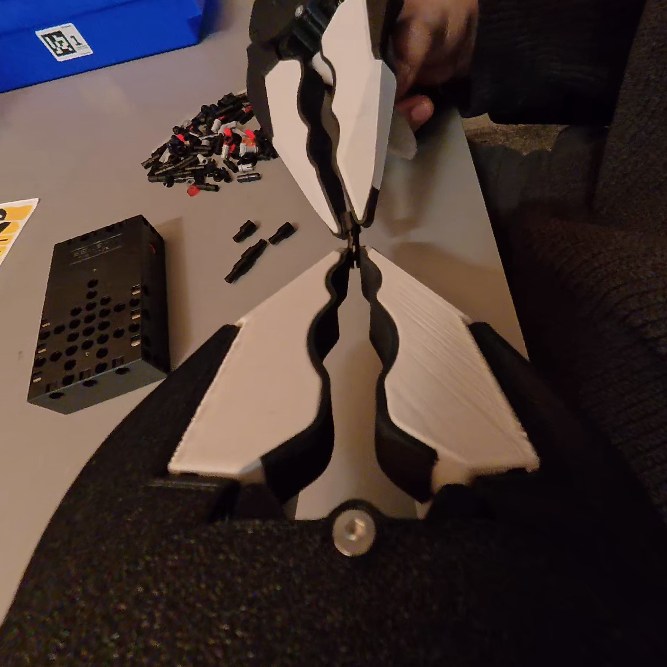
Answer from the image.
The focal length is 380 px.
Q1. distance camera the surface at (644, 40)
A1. 15.8 cm

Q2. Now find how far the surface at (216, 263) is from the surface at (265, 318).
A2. 15.8 cm

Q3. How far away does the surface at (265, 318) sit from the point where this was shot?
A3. 9.8 cm

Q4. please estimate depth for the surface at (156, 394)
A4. 8.1 cm

